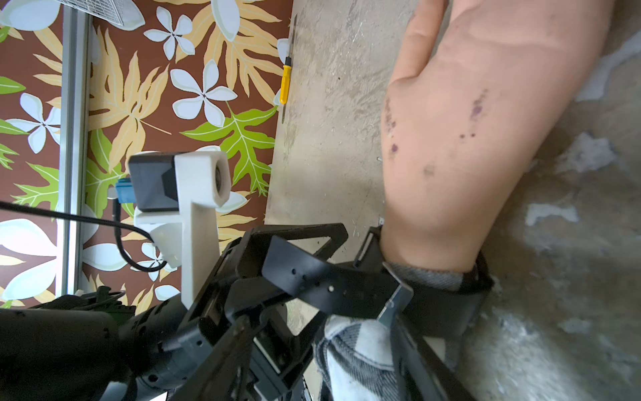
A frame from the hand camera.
What's the distance from the claw tips to the buckle seen at (396, 301)? Use inches. Answer: The distance separating the buckle seen at (396, 301) from the fingertips is 1.3 in.
